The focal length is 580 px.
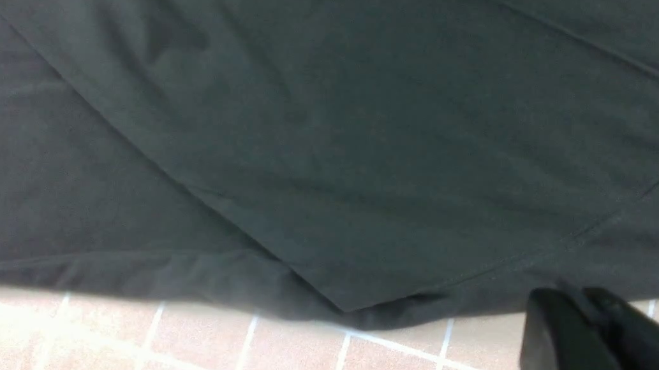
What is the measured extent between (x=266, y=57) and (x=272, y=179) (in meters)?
0.071

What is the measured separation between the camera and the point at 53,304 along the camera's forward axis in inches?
11.97

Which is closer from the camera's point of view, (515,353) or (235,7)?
(515,353)

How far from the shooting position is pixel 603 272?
0.290m

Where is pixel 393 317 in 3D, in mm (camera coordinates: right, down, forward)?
(32, 67, 292)

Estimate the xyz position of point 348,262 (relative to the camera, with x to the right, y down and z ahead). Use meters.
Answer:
(0.010, 0.040, 0.299)

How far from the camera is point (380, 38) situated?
0.326m

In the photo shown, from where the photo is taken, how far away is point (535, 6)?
325 mm

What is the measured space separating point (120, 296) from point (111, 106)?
0.103 m

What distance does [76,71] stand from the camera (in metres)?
0.330

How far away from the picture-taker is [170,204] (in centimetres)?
31.2

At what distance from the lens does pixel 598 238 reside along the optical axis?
0.965ft

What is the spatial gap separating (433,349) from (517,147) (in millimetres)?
116

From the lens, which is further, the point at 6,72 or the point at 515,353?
the point at 6,72

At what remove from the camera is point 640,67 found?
0.313 meters

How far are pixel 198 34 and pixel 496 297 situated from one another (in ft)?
0.714

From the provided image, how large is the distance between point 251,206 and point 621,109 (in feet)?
0.679

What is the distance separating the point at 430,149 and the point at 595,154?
88mm

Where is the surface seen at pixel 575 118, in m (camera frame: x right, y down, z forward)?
(0.134, -0.036, 0.309)

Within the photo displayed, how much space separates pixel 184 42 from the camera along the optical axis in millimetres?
332
